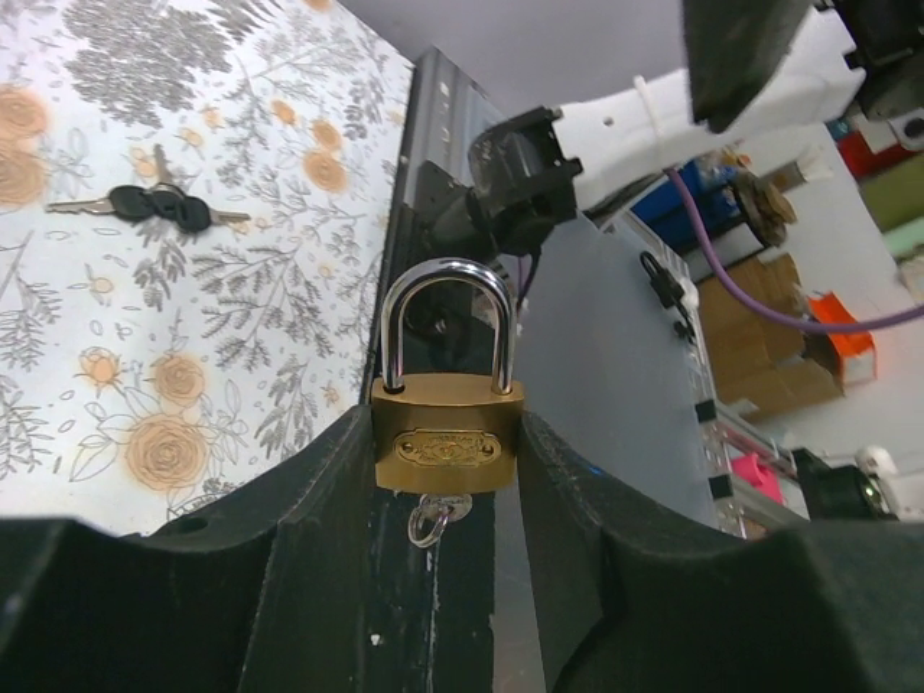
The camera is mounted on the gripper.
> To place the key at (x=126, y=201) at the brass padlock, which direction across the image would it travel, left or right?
right
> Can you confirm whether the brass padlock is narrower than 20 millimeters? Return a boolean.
false
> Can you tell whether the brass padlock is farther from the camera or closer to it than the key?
closer
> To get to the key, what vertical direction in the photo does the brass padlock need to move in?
up
